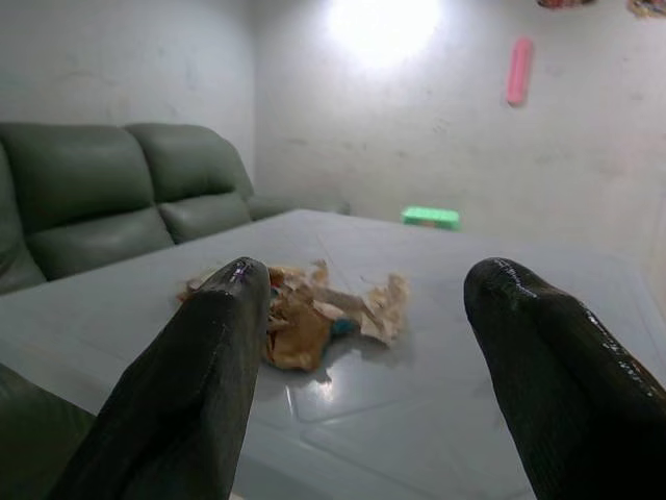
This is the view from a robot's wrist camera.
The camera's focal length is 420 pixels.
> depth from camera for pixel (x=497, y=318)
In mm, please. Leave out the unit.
84
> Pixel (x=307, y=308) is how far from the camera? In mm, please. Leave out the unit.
432
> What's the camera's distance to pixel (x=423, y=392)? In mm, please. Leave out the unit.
367
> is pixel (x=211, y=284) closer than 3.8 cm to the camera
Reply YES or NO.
NO
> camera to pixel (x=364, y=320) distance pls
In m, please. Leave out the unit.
0.462
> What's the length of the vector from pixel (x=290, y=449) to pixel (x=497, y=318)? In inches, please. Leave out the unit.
10.0
